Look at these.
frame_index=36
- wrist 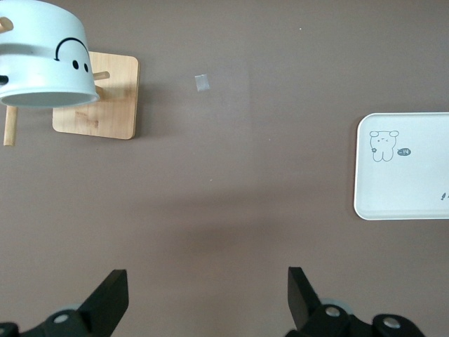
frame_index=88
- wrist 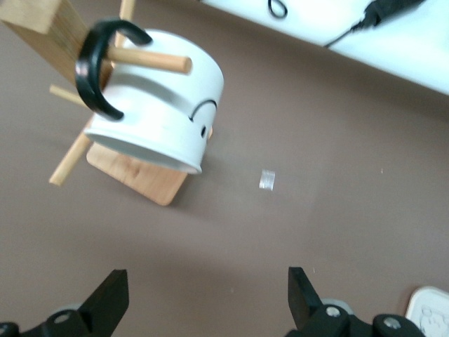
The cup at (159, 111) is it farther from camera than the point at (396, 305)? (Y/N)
N

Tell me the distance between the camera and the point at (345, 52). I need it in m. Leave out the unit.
0.533

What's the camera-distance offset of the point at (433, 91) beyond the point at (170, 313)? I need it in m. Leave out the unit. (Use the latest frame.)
0.088

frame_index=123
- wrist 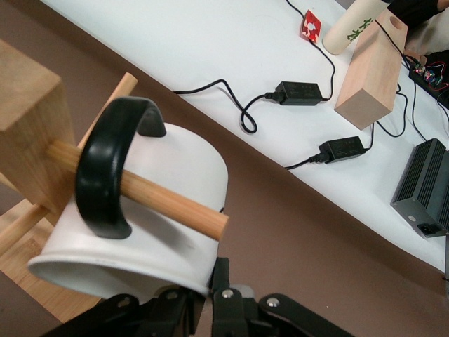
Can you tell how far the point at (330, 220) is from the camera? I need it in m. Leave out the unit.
0.542

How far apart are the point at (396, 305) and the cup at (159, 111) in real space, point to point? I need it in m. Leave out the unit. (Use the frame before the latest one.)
0.522

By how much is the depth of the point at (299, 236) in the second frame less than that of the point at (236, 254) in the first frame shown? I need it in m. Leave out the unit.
0.111

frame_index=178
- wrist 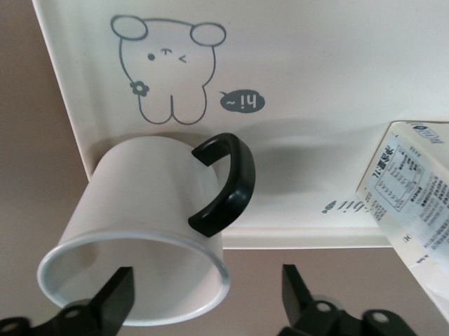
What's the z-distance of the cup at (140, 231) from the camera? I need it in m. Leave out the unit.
0.114

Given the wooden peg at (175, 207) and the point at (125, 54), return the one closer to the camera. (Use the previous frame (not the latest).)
wooden peg at (175, 207)

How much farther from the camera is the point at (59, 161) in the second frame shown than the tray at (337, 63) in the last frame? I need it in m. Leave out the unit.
0.293

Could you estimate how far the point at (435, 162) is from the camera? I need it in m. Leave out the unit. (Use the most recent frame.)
0.157

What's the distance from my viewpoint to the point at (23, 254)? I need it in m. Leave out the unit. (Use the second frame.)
0.430

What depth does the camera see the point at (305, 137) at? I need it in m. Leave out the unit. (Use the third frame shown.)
0.609

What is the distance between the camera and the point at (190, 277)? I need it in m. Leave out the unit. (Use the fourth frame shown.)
0.177

